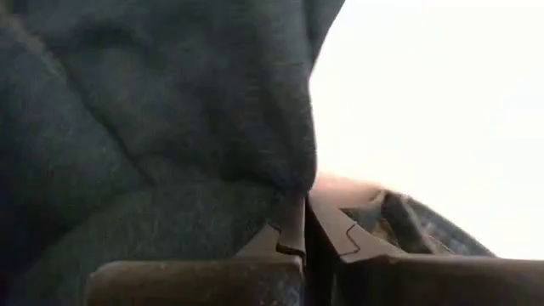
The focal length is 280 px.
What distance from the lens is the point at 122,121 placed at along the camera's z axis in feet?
0.399

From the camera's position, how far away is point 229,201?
0.120m

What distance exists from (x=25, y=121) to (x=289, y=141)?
0.110 metres

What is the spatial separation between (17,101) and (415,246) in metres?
0.190

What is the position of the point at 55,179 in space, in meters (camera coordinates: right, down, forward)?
(-0.095, 0.011, 0.118)

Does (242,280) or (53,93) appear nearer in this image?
(242,280)

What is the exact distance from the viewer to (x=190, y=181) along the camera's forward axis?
0.126 meters

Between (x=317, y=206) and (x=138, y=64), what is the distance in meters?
0.097

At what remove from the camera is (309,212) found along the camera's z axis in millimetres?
85

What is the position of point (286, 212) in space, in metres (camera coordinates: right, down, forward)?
(0.004, 0.017, 0.080)

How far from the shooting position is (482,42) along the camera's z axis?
5.25 inches

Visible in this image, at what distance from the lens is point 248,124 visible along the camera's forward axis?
0.382ft

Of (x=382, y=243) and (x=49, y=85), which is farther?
(x=49, y=85)

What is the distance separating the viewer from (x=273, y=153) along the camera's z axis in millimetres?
116

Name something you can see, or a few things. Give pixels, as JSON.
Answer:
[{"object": "denim", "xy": [292, 191]}]

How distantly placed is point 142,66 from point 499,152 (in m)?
0.188

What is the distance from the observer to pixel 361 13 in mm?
132

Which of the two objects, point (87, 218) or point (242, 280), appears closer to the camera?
point (242, 280)
